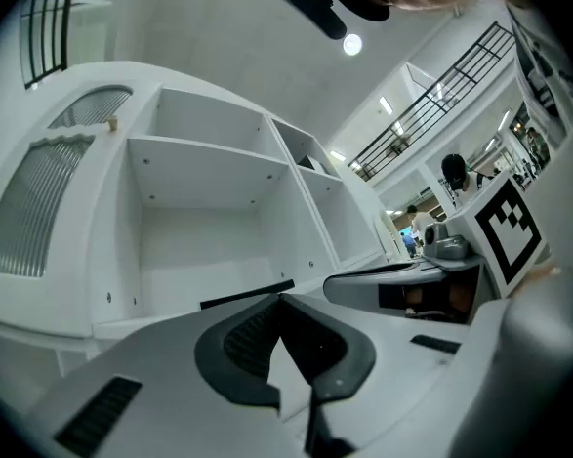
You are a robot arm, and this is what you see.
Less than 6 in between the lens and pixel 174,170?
No.
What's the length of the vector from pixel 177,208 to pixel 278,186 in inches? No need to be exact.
Roughly 12 in.
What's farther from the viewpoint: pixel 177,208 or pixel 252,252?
Pixel 252,252.
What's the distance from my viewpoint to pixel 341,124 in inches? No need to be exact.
Roughly 137 in.
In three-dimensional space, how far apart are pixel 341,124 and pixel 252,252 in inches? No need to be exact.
Roughly 179 in.
